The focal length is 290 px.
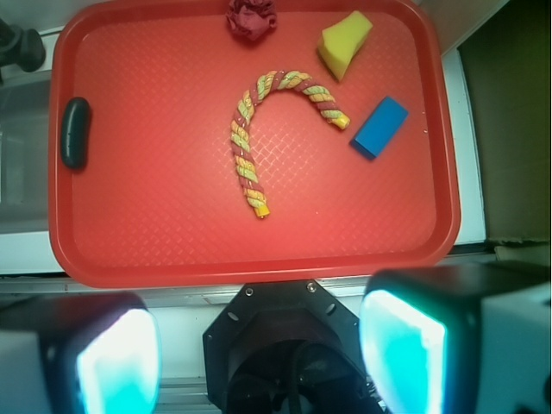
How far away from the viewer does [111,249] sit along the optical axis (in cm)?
29.0

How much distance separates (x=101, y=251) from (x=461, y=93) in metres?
0.430

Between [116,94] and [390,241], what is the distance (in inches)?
13.01

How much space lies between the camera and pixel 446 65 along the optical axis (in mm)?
304

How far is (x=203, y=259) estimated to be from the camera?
290 millimetres

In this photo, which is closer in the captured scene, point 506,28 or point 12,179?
point 506,28

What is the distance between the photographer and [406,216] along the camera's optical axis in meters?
0.294

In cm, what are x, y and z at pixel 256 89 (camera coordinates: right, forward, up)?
(-0.6, 28.9, 12.5)

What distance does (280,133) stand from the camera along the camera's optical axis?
0.971 feet

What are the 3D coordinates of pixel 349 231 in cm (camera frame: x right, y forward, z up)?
(9.0, 29.2, -2.1)

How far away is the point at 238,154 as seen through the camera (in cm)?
28.7

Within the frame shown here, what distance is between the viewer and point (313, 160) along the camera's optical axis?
0.968 feet

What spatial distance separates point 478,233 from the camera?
297 mm

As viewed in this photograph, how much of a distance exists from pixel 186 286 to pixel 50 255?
0.160 meters

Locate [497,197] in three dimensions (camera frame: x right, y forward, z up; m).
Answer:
(0.248, 0.282, 0.015)

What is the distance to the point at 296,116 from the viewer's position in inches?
11.70

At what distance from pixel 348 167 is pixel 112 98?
0.262 m

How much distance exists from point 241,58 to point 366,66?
13.5 cm

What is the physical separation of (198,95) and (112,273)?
205 mm
